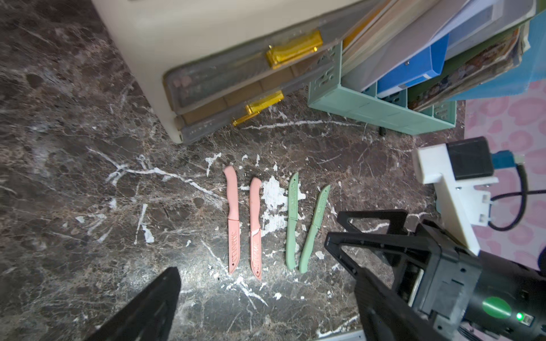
1. In standard pixel coordinates, does the pink knife seen at (234, 230) have a smaller x-coordinate than the green knife seen at (323, 197)?
yes
2. A box must be placed so both the green knife seen at (323, 197) and the pink knife seen at (234, 230) are to its left in the image. Which one should it sit just beside, the green knife seen at (323, 197) or the pink knife seen at (234, 230)?
the green knife
